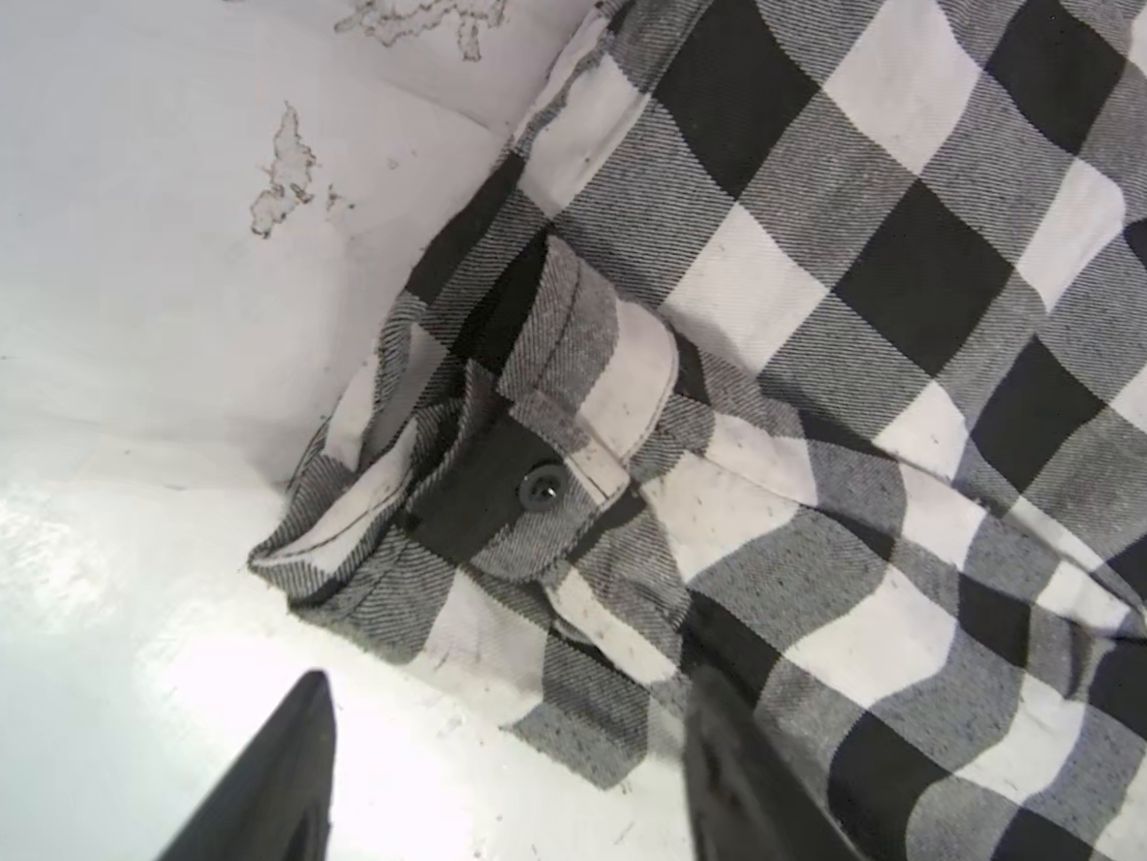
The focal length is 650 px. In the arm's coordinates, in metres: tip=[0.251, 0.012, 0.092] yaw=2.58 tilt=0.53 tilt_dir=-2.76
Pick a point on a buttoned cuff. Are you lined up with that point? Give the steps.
Buttoned cuff: pixel (541, 486)
Spot straight below the gripper: (430, 564)
Gap right in the picture: about 0.025 m
Gap up in the picture: about 0.017 m
Picture right, in the arm's axes = (cos(yaw), sin(yaw)) = (cos(2.58), sin(2.58)) = (-0.846, 0.533)
Picture up, in the arm's axes = (-sin(yaw), cos(yaw)) = (-0.533, -0.846)
Move = gap right * picture right + gap up * picture up = 0.025 * (-0.846, 0.533) + 0.017 * (-0.533, -0.846) = (-0.030, -0.001) m
New position = tip + move = (0.251, 0.012) + (-0.030, -0.001) = (0.221, 0.011) m
Length of the move = sqrt((-0.030)^2 + (-0.001)^2) = 0.030 m
Lined up (within 0.02 m)? 0.030 >= 0.02, so no
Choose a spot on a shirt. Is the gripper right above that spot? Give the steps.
Shirt: pixel (914, 272)
Spot straight below the gripper: (430, 564)
Gap right in the picture: about 0.145 m
Gap up in the picture: about 0.065 m
Picture right, in the arm's axes = (cos(yaw), sin(yaw)) = (cos(2.58), sin(2.58)) = (-0.846, 0.533)
Picture up, in the arm's axes = (-sin(yaw), cos(yaw)) = (-0.533, -0.846)
Move = gap right * picture right + gap up * picture up = 0.145 * (-0.846, 0.533) + 0.065 * (-0.533, -0.846) = (-0.157, 0.022) m
New position = tip + move = (0.251, 0.012) + (-0.157, 0.022) = (0.094, 0.034) m
Length of the move = sqrt((-0.157)^2 + 0.022^2) = 0.159 m
Lined up (within 0.02 m)? 0.159 >= 0.02, so no
